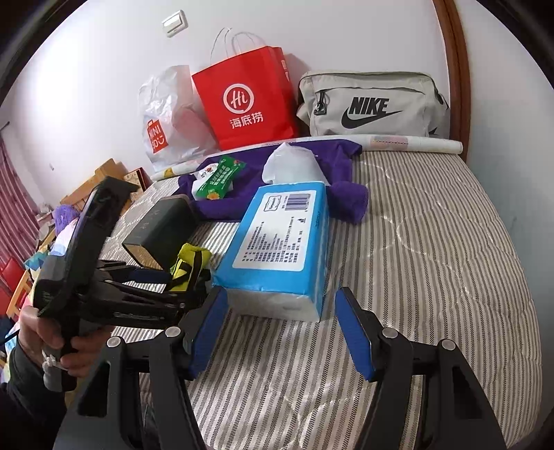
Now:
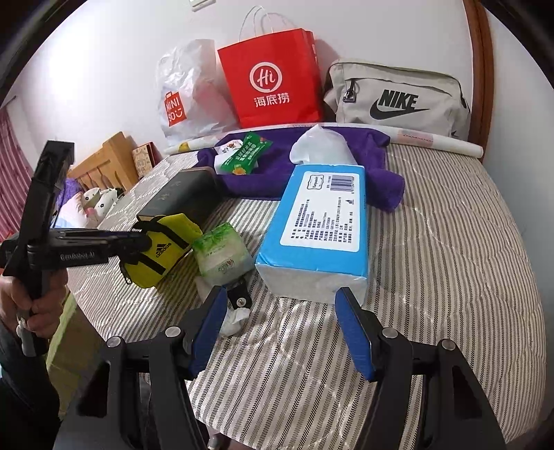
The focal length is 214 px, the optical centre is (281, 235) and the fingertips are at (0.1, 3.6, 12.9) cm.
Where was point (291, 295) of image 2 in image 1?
[252, 313]
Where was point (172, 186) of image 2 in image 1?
[152, 215]
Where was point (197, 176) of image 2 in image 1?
[173, 204]
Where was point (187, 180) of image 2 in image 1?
[164, 209]
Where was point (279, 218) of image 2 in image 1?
[235, 242]
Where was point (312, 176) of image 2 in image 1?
[271, 197]
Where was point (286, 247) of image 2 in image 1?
[237, 270]
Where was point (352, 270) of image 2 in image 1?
[295, 289]
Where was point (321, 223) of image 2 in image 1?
[270, 244]
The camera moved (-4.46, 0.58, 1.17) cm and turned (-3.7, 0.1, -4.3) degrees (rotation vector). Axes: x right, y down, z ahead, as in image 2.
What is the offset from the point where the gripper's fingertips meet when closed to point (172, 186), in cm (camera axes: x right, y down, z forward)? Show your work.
Same point in image 1: (152, 215)
Lens distortion: too large to triangulate
Estimated depth ≈ 29.1 cm
Right of the camera ≈ -16.6 cm
Down from the camera ≈ -7.5 cm
Offset = (right, down, depth) − fingertips = (-16.6, -7.5, 29.1) − (0.1, 3.6, 12.9) = (-16.7, -11.1, 16.2) cm
Between the fingers? no
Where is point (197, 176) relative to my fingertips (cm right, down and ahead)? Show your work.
Same point in image 1: (173, 204)
Lens distortion: too large to triangulate
Estimated depth ≈ 29.9 cm
Right of the camera ≈ -12.8 cm
Down from the camera ≈ -9.0 cm
Offset = (right, down, depth) − fingertips = (-12.8, -9.0, 29.9) − (0.1, 3.6, 12.9) = (-12.9, -12.6, 17.0) cm
Between the fingers? no
